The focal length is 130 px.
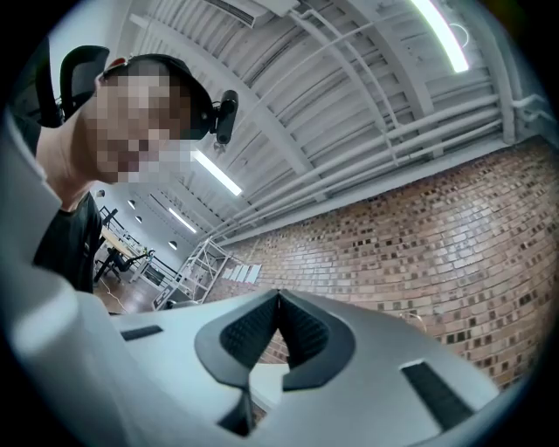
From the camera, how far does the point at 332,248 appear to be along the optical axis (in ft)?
4.08

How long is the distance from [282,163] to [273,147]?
0.28 metres

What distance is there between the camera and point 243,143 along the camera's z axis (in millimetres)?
1933

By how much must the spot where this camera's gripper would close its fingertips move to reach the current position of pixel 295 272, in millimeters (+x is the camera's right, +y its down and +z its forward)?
(182, 503, 1231)

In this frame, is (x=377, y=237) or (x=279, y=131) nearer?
(x=377, y=237)

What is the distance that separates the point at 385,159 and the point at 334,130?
735 mm

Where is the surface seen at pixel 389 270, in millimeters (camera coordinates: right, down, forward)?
(782, 354, 744)

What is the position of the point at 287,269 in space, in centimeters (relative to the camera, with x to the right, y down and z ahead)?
(9.8, 55.6, 144.3)

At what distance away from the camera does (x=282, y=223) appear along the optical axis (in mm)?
2246

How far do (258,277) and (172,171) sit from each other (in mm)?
3633

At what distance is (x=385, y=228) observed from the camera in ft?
3.17

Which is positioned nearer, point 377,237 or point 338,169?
point 377,237

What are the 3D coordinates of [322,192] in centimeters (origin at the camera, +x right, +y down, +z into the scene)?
(57.0, -36.6, 165.5)

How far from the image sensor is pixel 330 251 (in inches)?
48.57

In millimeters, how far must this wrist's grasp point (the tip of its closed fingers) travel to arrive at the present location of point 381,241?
1187

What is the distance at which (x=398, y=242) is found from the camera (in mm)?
809

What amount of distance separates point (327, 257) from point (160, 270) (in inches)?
234.19

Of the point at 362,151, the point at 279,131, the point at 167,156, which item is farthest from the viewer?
the point at 167,156

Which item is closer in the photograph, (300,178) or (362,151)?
(362,151)

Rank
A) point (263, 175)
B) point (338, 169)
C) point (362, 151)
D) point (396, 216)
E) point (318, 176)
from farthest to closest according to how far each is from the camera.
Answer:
point (263, 175) → point (318, 176) → point (338, 169) → point (362, 151) → point (396, 216)

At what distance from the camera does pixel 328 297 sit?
0.92 metres

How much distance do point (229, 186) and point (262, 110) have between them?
1.18m

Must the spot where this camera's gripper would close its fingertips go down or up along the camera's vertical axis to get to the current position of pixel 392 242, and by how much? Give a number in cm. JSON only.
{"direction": "down", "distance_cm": 12.0}

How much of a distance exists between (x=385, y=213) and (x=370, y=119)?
3.822ft

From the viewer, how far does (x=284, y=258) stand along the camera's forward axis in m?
1.61

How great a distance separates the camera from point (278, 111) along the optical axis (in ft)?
4.79

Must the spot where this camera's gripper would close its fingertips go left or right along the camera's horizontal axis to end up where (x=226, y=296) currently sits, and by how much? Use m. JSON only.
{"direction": "left", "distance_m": 0.815}
